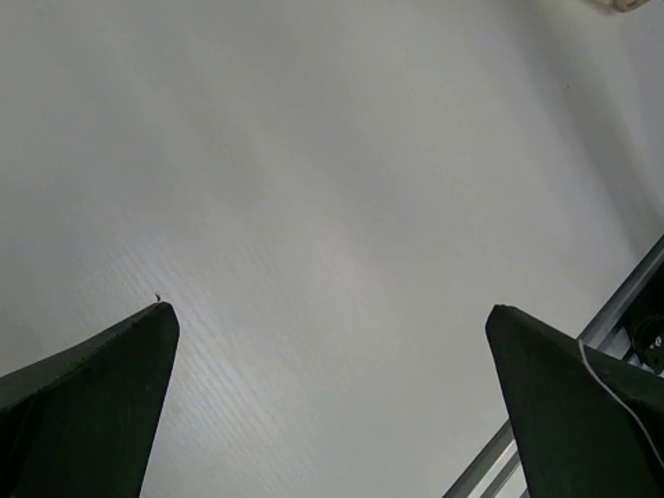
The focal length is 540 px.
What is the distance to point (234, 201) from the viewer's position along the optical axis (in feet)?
1.044

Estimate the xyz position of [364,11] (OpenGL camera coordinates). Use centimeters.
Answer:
(2.3, 17.0, -38.4)

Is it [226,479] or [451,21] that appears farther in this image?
[451,21]

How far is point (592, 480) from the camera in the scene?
0.089 m

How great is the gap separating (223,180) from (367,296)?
120 mm

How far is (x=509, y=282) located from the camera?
0.428 metres

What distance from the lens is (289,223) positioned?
335mm

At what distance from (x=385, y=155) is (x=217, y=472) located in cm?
22.9

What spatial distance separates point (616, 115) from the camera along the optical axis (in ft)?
1.754

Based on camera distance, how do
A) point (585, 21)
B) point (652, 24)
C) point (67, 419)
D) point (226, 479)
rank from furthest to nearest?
point (652, 24) > point (585, 21) > point (226, 479) > point (67, 419)

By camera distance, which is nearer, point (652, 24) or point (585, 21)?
point (585, 21)

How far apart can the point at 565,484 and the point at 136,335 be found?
0.308 feet

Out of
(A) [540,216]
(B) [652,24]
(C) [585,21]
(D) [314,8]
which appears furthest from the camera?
(B) [652,24]

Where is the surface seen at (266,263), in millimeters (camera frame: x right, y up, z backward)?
(-39, -9, -324)

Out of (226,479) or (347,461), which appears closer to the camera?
(226,479)

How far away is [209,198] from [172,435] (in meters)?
0.131

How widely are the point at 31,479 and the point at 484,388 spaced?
36.5 centimetres

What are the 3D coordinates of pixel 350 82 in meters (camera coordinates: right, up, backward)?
(0.013, 0.115, -0.371)

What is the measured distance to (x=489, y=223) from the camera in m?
0.424

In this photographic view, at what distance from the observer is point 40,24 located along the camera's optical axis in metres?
0.276

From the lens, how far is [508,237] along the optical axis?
0.433m

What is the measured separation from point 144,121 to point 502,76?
0.991 feet

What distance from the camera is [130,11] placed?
0.983ft
